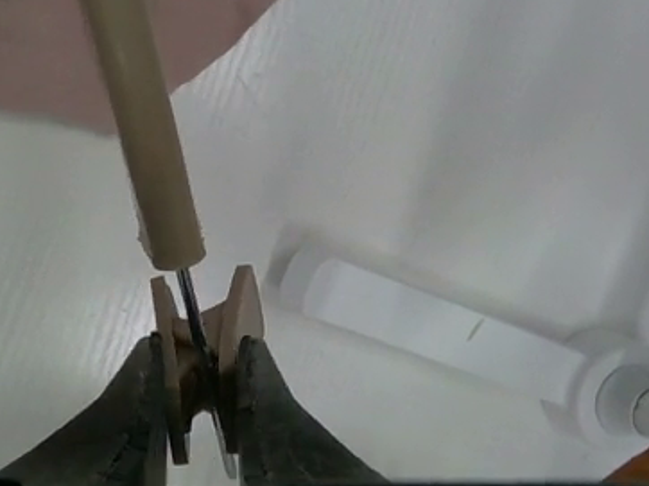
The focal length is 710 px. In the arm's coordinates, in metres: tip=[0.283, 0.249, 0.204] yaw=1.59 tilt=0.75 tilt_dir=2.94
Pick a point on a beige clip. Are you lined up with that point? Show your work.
Beige clip: at (232, 320)
Spot straight below the gripper: (208, 353)
Error right in the image ≈ 0.004 m
Error up in the image ≈ 0.008 m
Image right, in the arm's axes = (cos(yaw), sin(yaw)) = (cos(1.59), sin(1.59)) = (-0.019, 1.000)
Image up, in the arm's axes = (-sin(yaw), cos(yaw)) = (-1.000, -0.019)
Move = error right × image right + error up × image up = 0.004 × (-0.019, 1.000) + 0.008 × (-1.000, -0.019) = (-0.008, 0.004) m
New position = tip + move = (0.283, 0.249) + (-0.008, 0.004) = (0.275, 0.253) m
Distance to move = √((-0.008)² + 0.004²) = 0.009 m
Lined up (within 0.02 m)? 0.009 < 0.02, so yes
